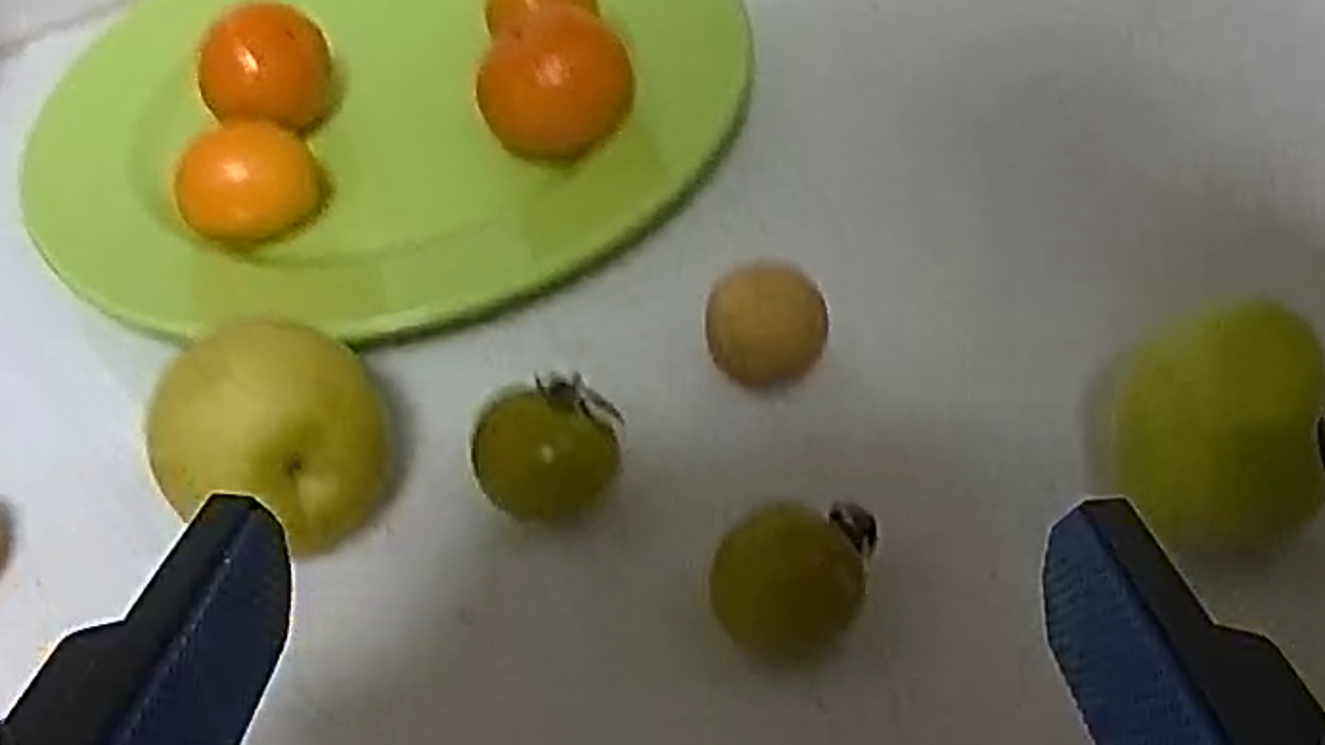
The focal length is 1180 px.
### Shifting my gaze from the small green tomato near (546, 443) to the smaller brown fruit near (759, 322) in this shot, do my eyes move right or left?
right

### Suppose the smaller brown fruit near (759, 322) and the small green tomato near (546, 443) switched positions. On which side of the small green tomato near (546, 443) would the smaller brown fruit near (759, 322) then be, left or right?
left

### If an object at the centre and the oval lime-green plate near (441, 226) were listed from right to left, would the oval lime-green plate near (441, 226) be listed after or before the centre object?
after

